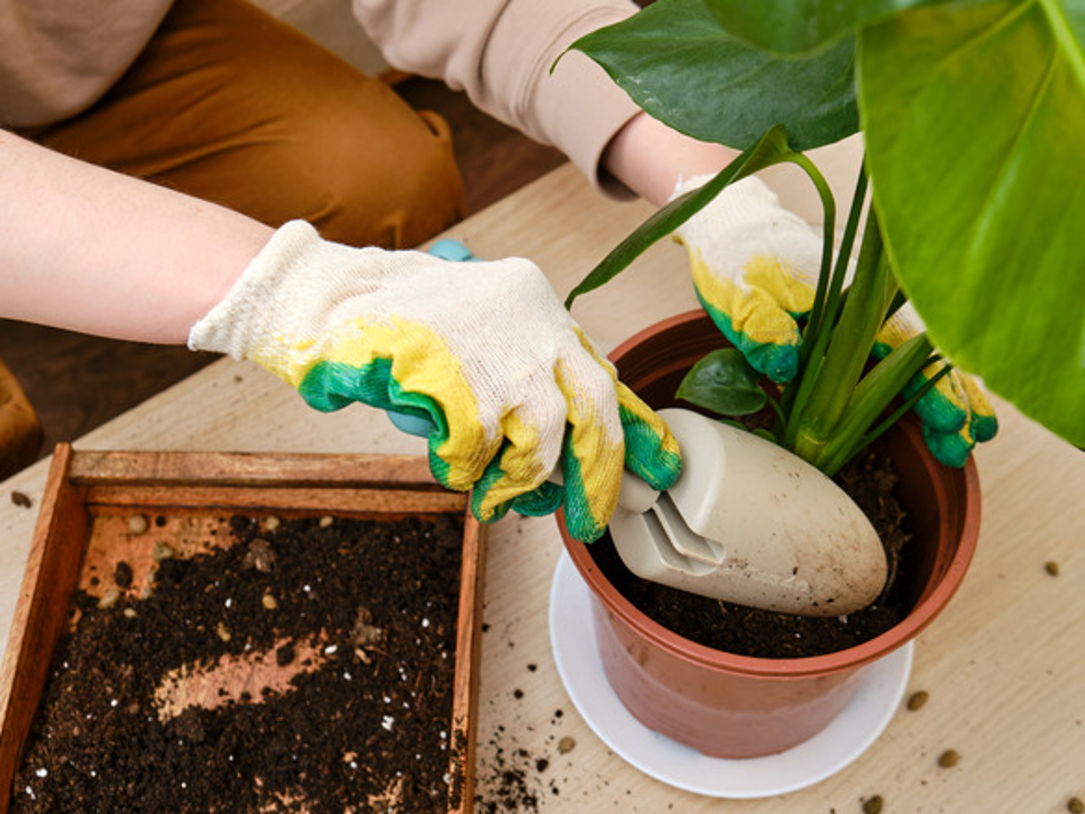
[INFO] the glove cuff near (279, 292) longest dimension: 9.3 cm.
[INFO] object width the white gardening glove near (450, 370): 9.3 cm.
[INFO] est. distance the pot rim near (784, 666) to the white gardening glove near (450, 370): 18.0 cm.
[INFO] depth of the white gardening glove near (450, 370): 53.1 cm.
